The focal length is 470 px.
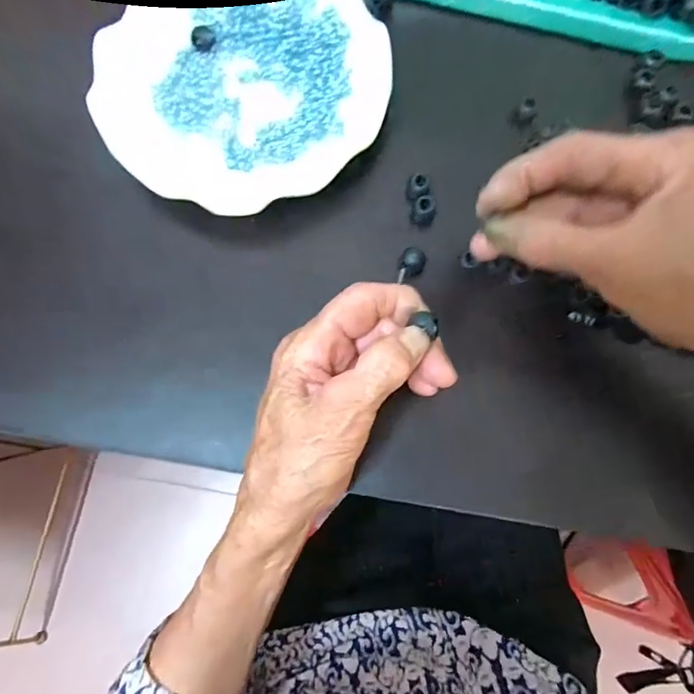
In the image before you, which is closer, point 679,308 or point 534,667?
point 679,308

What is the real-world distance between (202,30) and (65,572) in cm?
102.0

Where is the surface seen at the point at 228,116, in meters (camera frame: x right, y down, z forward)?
(-0.078, -0.151, 0.308)

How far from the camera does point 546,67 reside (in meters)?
0.342

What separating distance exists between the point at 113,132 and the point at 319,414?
226 mm

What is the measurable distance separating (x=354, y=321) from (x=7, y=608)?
1.140 metres

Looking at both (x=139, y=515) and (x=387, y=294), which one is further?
(x=139, y=515)

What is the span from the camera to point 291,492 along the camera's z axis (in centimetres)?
20.6

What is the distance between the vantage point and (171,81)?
0.312 meters

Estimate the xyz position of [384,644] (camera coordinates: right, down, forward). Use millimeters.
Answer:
(28, 222, 350)

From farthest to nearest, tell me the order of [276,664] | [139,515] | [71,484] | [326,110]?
[139,515] > [71,484] > [276,664] > [326,110]

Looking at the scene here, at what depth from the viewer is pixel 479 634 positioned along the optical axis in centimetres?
33.4

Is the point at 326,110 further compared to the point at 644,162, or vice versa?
the point at 326,110

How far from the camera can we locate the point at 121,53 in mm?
307

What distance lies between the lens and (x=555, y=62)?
0.339 m

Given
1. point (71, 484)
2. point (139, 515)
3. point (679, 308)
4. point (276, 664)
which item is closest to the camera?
point (679, 308)

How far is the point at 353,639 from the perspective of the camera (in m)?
0.351

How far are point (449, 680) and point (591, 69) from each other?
0.436m

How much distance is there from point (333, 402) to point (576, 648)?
1.347 ft

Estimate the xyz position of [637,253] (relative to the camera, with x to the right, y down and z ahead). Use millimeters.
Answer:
(117, -38, 189)

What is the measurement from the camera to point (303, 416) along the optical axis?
20.7 cm

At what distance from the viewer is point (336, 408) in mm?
203

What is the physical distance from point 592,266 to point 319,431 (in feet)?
0.447
